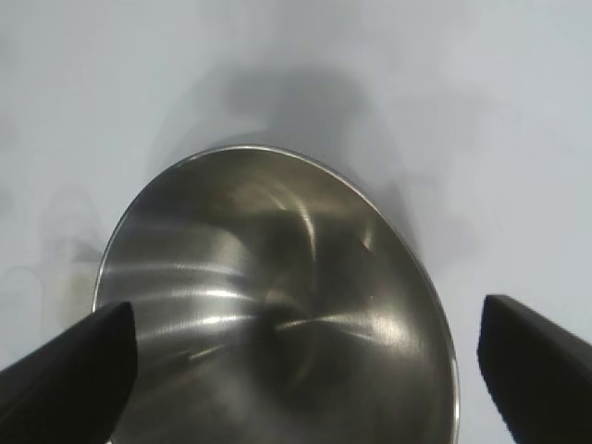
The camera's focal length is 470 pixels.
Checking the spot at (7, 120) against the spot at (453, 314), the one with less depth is the spot at (453, 314).
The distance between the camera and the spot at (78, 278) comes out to 0.418m.
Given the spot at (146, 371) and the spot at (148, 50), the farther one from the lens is the spot at (148, 50).
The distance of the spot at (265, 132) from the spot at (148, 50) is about 0.145m.
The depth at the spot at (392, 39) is 0.320m.
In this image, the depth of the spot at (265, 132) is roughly 0.356m.
